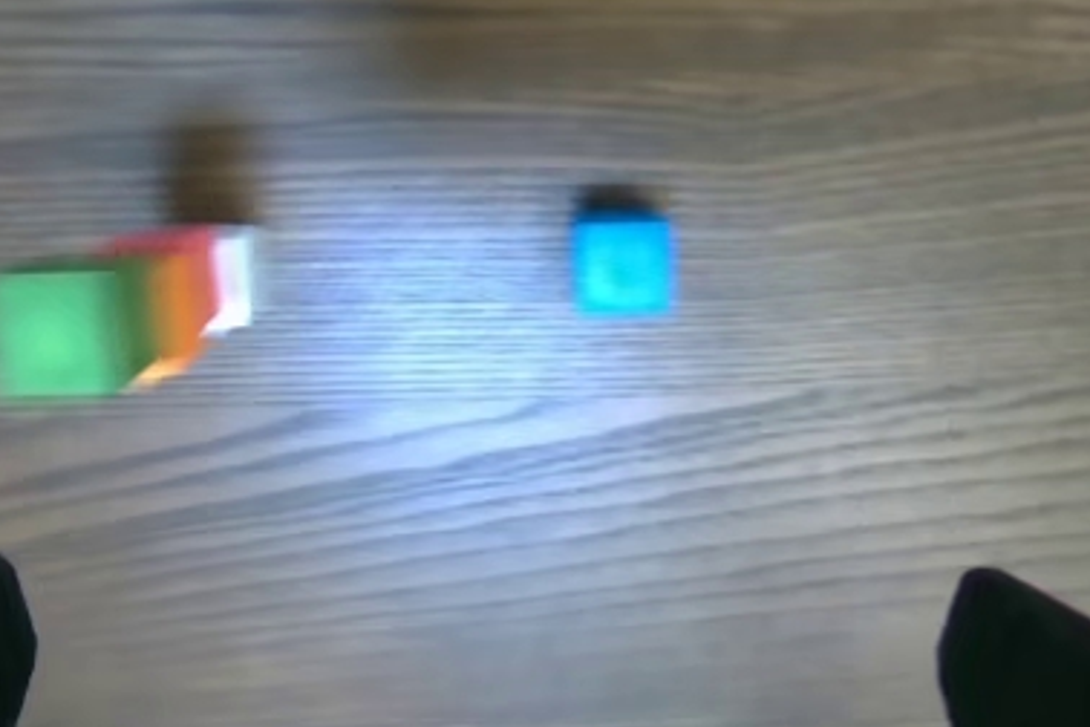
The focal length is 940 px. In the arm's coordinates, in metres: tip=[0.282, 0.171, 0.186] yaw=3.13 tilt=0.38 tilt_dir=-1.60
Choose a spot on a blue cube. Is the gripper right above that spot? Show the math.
Blue cube: pixel (621, 261)
Spot straight below the gripper: (532, 279)
Offset right in the image: about 0.026 m
Offset up in the image: about 0.009 m
Image right, in the arm's axes = (cos(yaw), sin(yaw)) = (cos(3.13), sin(3.13)) = (-1.000, 0.012)
Image up, in the arm's axes = (-sin(yaw), cos(yaw)) = (-0.012, -1.000)
Move = offset right * image right + offset up * image up = 0.026 * (-1.000, 0.012) + 0.009 * (-0.012, -1.000) = (-0.026, -0.009) m
Target = tip + move = (0.282, 0.171) + (-0.026, -0.009) = (0.256, 0.162) m
Length of the move = sqrt((-0.026)^2 + (-0.009)^2) = 0.028 m
Lined up (within 0.02 m)? 0.028 >= 0.02, so no
